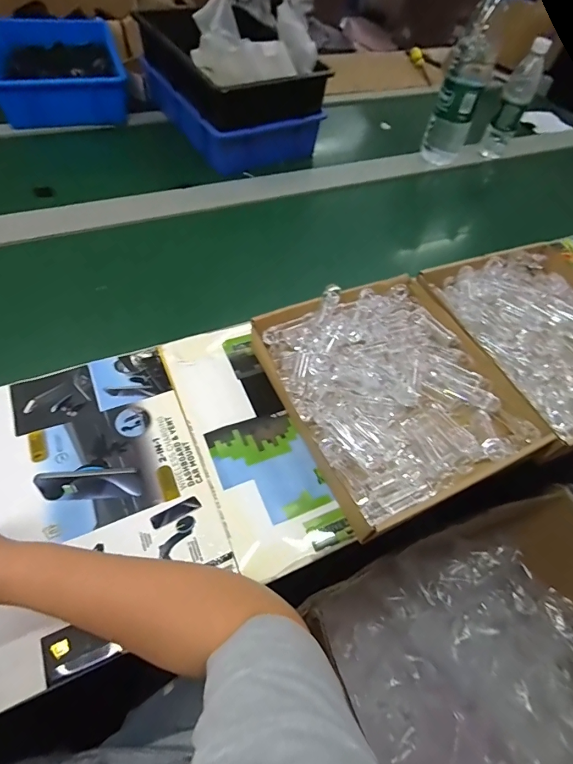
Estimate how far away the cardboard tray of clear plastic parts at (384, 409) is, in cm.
52.5
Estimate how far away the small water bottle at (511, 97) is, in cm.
93.8
